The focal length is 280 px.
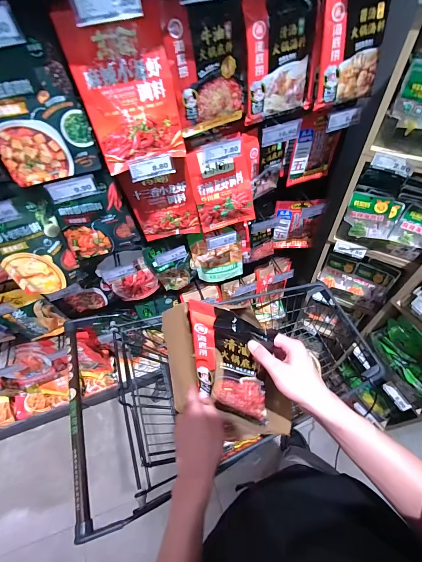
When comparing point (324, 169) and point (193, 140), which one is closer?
point (193, 140)

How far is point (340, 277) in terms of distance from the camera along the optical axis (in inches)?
42.02

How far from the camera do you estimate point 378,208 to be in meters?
0.742

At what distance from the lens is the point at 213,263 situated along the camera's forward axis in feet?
3.629

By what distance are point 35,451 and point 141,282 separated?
1200 mm

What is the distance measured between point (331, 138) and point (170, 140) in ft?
1.646

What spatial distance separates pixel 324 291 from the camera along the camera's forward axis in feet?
3.094

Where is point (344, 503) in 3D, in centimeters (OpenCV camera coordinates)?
(18.7, 31.1, 38.8)

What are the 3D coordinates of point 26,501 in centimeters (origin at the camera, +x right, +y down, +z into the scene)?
(-95.9, 114.8, 148.0)

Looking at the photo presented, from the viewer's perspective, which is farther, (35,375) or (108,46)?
(35,375)

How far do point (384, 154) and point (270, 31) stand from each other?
35.0 cm

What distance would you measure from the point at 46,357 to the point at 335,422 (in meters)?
1.188

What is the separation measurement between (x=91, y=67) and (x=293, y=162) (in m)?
0.573

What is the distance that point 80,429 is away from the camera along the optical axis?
2.133 ft

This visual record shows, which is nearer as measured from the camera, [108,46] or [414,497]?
[414,497]

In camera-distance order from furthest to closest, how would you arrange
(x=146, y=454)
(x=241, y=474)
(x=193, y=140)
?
1. (x=241, y=474)
2. (x=193, y=140)
3. (x=146, y=454)

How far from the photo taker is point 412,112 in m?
0.547

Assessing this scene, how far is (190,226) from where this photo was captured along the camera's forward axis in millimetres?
881

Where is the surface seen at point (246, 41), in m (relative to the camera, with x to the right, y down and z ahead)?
(0.070, -0.470, 0.556)

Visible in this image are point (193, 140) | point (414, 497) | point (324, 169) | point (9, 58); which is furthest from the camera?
point (324, 169)

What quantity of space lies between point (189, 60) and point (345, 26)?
1.045 feet

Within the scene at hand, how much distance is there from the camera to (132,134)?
0.593 meters

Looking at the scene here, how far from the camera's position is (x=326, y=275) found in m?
1.096
